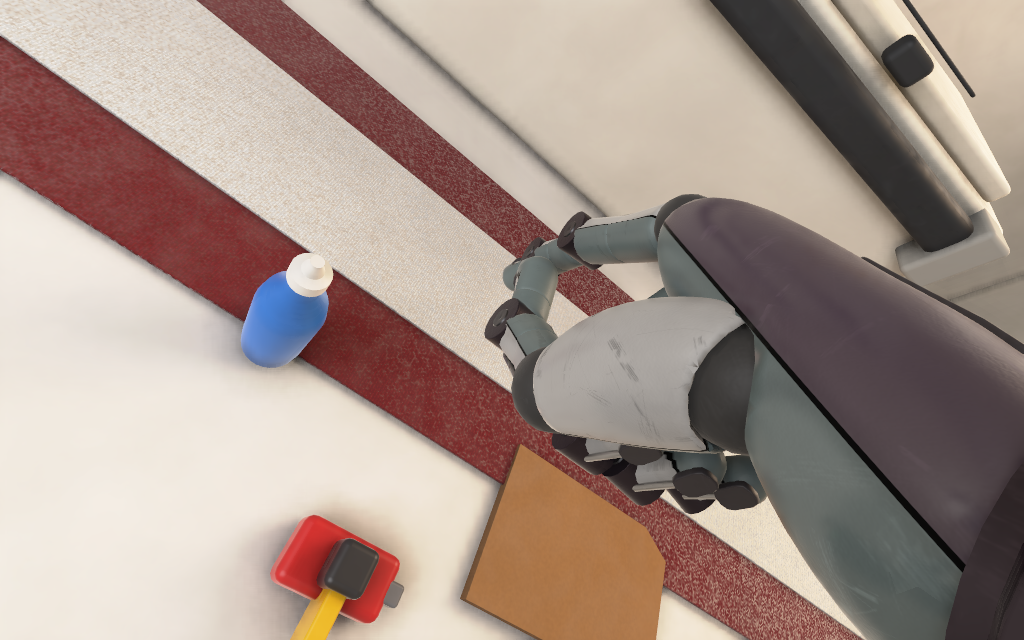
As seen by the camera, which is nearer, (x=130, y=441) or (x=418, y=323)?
(x=130, y=441)

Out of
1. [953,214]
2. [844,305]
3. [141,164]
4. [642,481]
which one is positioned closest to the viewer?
[844,305]

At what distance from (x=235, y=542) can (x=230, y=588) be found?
39 millimetres

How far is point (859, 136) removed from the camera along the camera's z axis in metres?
0.721

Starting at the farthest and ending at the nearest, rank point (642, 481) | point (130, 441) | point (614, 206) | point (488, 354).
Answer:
point (614, 206) → point (488, 354) → point (130, 441) → point (642, 481)

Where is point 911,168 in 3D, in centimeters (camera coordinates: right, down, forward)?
(59.1, -22.4, 73.2)

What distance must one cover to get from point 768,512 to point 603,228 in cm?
99.0

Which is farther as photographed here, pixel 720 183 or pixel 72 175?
pixel 720 183

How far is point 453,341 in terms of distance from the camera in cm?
68.1

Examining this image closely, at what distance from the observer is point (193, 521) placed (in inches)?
18.00

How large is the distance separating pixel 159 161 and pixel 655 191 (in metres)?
0.780

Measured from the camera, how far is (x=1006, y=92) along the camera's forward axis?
2189mm

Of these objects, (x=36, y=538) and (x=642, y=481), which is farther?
(x=36, y=538)

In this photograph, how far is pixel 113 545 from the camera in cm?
42.1

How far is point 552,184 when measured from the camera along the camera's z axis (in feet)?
3.195

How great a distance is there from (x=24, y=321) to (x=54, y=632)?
0.859 feet

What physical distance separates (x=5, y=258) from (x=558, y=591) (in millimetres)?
679

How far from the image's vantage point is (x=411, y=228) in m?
0.715

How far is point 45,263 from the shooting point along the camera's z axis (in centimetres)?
46.9

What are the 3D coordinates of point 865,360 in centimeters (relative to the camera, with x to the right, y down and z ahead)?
(4.4, 0.5, 6.2)

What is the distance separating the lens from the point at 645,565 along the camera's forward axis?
28.35 inches

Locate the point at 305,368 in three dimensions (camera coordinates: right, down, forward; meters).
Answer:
(-0.237, 0.056, 0.568)

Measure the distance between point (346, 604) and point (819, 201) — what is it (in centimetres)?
92.6
